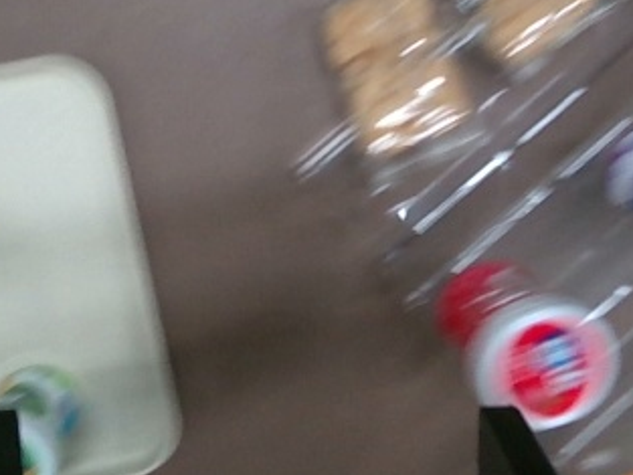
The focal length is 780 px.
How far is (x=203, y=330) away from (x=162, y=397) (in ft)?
0.16

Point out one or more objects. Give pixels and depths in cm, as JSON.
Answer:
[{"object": "red-lidded bottle", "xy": [532, 356], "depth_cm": 33.7}, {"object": "tray", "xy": [15, 229], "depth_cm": 46.8}]

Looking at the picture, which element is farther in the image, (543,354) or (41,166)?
(41,166)

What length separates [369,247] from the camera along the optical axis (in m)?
0.49

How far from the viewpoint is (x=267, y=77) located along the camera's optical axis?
18.28 inches

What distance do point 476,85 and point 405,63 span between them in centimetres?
6.8

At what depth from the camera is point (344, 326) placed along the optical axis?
505mm

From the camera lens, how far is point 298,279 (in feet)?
1.62

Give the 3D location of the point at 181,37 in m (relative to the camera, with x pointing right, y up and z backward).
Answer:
(-0.081, 0.120, -0.454)

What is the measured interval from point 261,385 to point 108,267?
0.401 feet

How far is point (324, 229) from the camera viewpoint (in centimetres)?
48.9

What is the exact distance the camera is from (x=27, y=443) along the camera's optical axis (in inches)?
18.12

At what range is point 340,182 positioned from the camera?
48.3 centimetres

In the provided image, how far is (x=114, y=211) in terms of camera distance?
0.47 meters

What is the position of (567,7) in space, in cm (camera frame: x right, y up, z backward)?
(14.0, 12.9, -42.4)

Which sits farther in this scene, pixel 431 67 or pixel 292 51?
pixel 292 51

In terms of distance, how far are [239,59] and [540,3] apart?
0.582ft

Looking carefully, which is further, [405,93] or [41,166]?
[41,166]
